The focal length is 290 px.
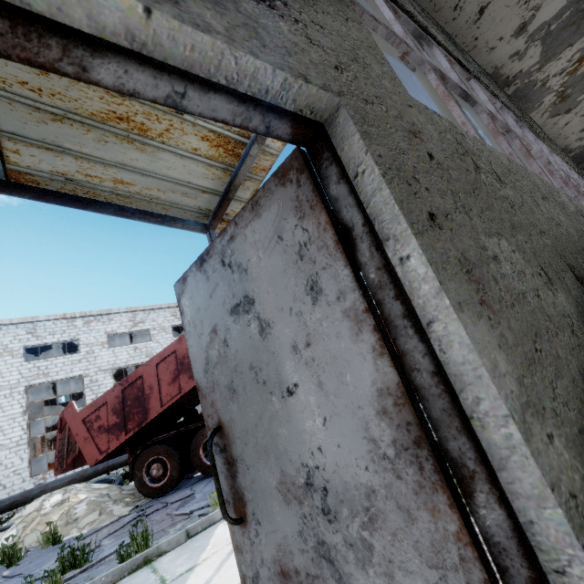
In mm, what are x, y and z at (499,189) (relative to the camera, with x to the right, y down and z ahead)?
(1290, -638, 1814)

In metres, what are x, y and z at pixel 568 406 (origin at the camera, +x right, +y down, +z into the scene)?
(0.87, 0.36, 0.91)

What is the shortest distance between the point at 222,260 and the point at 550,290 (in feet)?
5.26

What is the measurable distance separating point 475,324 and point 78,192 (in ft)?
8.32

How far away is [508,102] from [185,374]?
10.5 m

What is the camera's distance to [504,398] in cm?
72

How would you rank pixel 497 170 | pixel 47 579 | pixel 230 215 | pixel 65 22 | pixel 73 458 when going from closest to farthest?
pixel 65 22 → pixel 497 170 → pixel 230 215 → pixel 47 579 → pixel 73 458

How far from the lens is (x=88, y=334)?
20.7m

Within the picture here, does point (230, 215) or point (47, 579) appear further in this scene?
point (47, 579)

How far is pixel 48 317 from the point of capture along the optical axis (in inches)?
774

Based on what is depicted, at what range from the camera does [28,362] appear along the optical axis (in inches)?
720

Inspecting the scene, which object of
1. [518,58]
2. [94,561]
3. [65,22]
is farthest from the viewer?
[518,58]

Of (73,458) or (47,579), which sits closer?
(47,579)

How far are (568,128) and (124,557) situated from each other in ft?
58.7

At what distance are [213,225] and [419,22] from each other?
3977 mm

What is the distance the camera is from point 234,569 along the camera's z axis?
295 centimetres

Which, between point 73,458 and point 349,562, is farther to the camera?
point 73,458

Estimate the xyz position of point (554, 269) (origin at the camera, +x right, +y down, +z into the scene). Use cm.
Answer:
(147, -13, 164)

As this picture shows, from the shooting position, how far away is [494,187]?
1.75 metres

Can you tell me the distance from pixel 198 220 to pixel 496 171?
233cm

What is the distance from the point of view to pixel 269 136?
3.42ft

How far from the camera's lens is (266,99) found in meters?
0.95

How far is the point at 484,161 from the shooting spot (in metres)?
1.94
